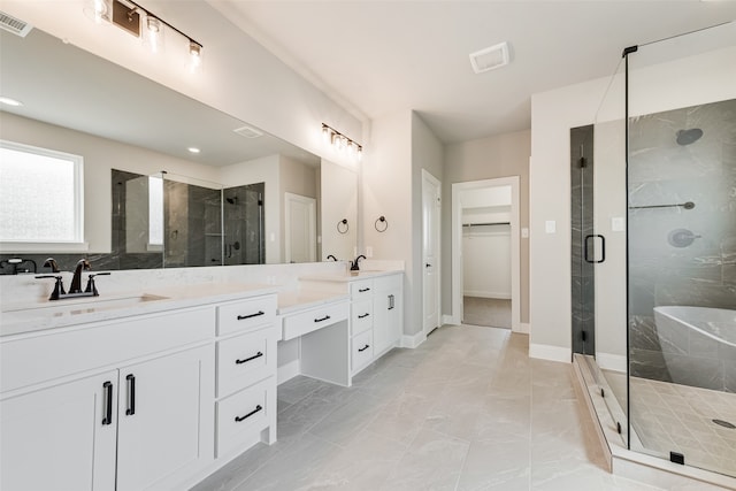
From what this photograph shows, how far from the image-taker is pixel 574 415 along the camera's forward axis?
189cm

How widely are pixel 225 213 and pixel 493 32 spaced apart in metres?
2.36

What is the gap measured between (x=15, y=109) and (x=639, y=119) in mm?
3800

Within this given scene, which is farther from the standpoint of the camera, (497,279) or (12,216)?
(497,279)

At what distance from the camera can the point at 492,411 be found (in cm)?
195

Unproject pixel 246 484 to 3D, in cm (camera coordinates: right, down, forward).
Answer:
(-57, 112, 133)

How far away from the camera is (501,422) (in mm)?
1817

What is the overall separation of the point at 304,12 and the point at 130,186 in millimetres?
1564

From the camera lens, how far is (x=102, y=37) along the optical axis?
1.40 metres

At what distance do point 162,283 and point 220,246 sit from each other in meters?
0.41

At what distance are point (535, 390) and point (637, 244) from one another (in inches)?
58.3

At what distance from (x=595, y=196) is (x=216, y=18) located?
11.1 ft

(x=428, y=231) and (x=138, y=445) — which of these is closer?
(x=138, y=445)

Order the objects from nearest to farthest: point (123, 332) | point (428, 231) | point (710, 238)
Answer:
point (123, 332) → point (710, 238) → point (428, 231)

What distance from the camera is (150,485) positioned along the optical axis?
1.12 metres

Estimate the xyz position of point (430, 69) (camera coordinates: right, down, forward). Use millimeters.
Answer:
(562, -1577, 2561)

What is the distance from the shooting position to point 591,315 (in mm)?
2699

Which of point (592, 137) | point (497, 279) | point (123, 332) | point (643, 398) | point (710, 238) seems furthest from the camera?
point (497, 279)

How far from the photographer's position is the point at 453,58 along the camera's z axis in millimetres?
2400

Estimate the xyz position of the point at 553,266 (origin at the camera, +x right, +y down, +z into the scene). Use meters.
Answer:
(1.88, 0.21, 2.89)

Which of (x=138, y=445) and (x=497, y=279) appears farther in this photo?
(x=497, y=279)

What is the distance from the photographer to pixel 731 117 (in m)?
2.20

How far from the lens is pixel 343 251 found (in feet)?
10.5
